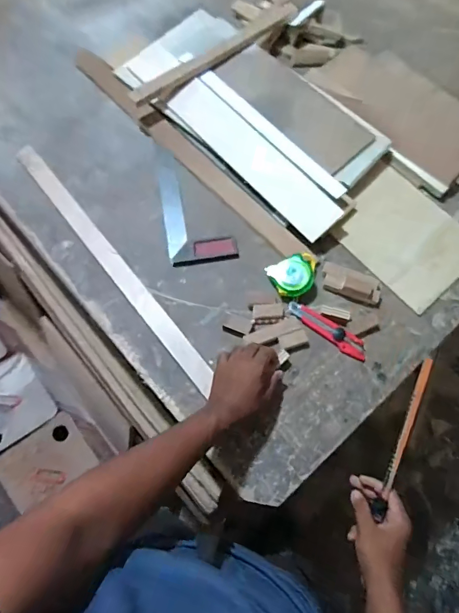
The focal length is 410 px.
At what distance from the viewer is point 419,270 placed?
2.464 ft

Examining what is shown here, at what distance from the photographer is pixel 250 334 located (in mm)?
697

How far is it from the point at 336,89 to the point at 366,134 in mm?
167

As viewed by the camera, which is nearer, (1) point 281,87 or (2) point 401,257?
(2) point 401,257

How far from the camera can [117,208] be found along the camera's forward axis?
791 mm

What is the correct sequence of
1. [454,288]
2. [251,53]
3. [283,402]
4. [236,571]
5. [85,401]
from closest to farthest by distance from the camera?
[236,571] → [283,402] → [454,288] → [251,53] → [85,401]

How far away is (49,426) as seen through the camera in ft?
4.01

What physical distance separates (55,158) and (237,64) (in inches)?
16.53

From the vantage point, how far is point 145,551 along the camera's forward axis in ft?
1.31

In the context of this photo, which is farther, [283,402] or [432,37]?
[432,37]

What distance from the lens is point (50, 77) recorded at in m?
0.93

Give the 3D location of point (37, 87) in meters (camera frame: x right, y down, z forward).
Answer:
(-0.414, -0.471, 0.921)

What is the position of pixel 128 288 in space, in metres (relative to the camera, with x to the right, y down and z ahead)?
(-0.176, -0.030, 0.720)

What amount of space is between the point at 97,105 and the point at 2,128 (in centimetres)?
19.3

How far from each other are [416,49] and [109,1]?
0.76 m

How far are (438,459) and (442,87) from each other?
47.66 inches

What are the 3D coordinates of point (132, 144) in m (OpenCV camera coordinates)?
(-0.195, -0.329, 0.854)

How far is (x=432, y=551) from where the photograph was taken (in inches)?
52.72

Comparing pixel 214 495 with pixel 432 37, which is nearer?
pixel 214 495

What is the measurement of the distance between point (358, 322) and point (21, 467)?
1.06m

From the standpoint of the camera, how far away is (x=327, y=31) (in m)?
0.97

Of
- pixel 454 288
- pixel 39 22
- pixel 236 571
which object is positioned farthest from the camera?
pixel 39 22

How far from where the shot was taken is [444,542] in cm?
133.8
